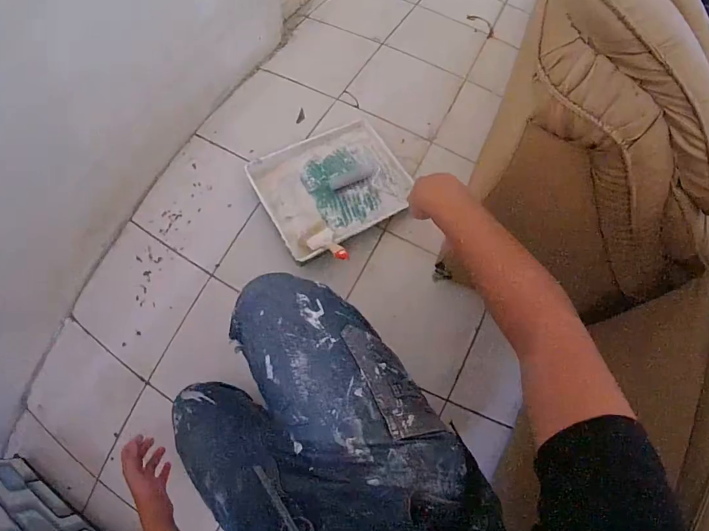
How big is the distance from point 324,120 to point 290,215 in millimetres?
311

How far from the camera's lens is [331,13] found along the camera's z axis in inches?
49.27

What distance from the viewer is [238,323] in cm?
51.7

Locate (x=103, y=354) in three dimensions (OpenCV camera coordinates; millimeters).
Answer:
(-596, 228, 805)

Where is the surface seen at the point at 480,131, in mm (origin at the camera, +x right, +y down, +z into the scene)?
(372, -391, 1092)

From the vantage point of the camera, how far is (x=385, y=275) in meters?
0.92

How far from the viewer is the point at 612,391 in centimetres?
26.4

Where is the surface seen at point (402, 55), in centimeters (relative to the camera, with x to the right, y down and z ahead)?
(15.4, -68.5, 117.9)

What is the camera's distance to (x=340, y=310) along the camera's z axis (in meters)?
0.53

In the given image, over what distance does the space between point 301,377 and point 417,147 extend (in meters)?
0.77

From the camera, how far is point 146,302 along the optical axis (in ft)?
2.86

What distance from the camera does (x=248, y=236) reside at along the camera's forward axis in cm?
93.7

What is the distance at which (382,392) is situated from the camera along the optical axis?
0.46 metres

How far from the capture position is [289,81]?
1116 millimetres

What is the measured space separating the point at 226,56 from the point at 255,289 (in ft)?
2.57
